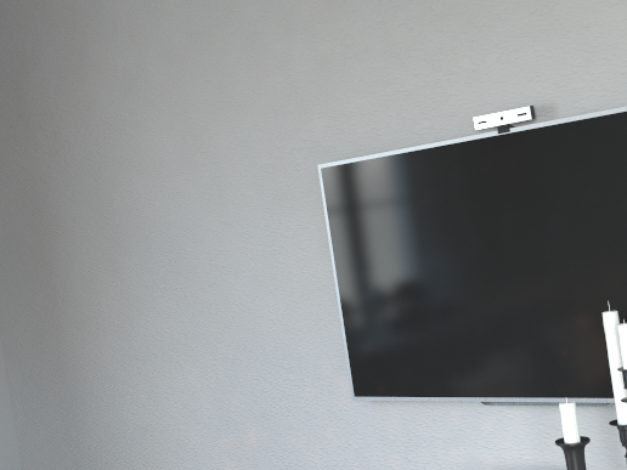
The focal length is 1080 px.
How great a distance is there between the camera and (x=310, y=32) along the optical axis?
277 centimetres

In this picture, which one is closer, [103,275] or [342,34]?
[342,34]

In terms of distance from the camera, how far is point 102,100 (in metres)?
3.30

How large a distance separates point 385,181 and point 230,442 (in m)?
0.97

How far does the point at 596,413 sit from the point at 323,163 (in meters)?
0.90

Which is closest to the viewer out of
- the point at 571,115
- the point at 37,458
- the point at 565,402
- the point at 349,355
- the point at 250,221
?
the point at 565,402

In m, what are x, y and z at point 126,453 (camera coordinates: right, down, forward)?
(-0.60, 0.70, 3.42)

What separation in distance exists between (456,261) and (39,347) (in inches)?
68.0

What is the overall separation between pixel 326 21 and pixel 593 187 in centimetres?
82

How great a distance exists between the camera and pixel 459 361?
2551 millimetres

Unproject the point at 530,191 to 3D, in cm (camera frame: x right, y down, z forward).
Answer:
(47, -9, 239)

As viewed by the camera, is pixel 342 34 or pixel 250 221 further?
pixel 250 221

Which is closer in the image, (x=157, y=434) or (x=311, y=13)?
(x=311, y=13)

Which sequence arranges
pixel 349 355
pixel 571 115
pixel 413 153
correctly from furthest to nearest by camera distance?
pixel 349 355
pixel 413 153
pixel 571 115

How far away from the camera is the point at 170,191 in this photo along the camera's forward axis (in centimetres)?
315

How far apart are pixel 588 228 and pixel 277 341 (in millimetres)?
972

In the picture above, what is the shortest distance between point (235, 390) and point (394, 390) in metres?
0.59

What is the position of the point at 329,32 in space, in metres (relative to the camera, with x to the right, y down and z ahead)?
(0.04, -0.51, 2.73)

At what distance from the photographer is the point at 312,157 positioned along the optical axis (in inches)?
111

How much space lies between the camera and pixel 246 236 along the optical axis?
9.79 feet

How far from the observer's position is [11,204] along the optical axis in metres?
3.66

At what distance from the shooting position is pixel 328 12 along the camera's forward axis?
2.72m

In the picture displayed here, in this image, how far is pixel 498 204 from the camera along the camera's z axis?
2444 millimetres
